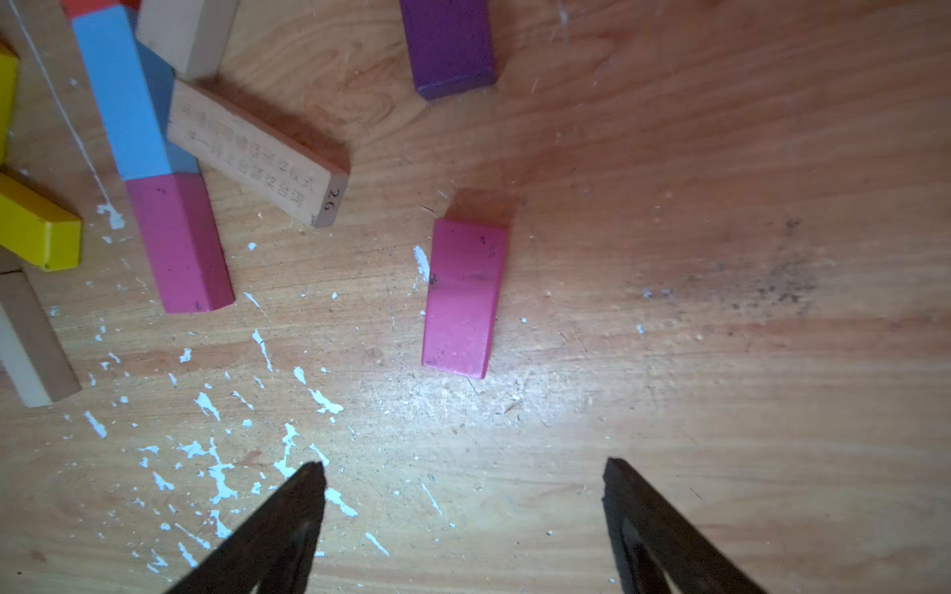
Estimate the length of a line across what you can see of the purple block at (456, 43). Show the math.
True size ~ 2.9 cm
Edge pixels: (409, 51), (490, 38)
Size in the image = sqrt((490 - 409)**2 + (51 - 38)**2) = 82 px
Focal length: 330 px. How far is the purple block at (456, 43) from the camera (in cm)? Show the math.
Depth = focal length * true size / size in the image = 330 * 2.9 / 82 = 11.7 cm
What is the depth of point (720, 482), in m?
0.15
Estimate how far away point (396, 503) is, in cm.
19.0
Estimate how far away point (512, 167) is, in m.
0.13
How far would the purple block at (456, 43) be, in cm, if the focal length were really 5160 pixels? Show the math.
Depth = focal length * true size / size in the image = 5160 * 2.9 / 82 = 182.5 cm
